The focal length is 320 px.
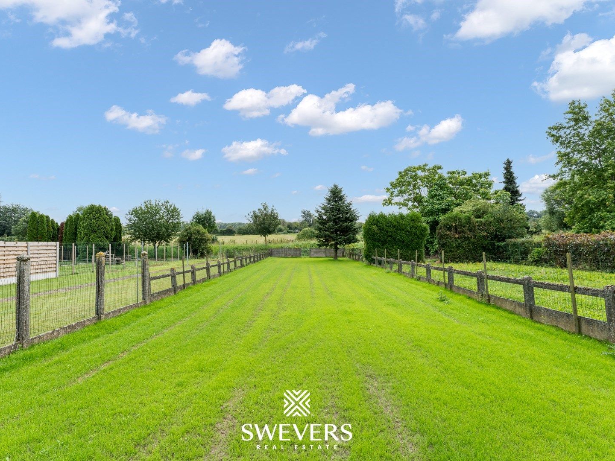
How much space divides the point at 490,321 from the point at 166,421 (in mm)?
6812

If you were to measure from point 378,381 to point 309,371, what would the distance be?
91cm

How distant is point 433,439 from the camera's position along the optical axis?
2.93 m

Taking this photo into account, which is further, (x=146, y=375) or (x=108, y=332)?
(x=108, y=332)

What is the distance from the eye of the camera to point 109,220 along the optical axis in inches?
1396

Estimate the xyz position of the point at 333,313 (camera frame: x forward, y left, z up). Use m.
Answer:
(8.16, -0.66, -2.12)

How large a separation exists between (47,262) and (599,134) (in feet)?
118

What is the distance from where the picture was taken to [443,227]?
2595 cm

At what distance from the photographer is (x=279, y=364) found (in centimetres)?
468

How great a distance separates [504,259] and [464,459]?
24.7m

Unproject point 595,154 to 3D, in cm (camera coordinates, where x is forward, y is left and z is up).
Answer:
(2295, -2004, 527)

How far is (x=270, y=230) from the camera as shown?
176 ft

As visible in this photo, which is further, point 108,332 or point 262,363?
point 108,332

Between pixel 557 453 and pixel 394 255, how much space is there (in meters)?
23.4

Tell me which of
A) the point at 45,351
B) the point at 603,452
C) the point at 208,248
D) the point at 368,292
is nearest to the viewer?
the point at 603,452

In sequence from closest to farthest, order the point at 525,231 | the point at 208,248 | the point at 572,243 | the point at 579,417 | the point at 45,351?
1. the point at 579,417
2. the point at 45,351
3. the point at 572,243
4. the point at 525,231
5. the point at 208,248

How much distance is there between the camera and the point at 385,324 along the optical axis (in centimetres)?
696

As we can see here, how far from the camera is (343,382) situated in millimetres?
4099

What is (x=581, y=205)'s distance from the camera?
73.3ft

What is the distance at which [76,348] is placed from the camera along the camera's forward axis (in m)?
5.47

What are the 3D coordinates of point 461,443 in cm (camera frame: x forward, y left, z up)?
(288, -136, -190)

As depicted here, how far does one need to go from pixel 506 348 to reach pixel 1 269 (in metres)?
19.2

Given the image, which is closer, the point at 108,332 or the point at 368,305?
the point at 108,332
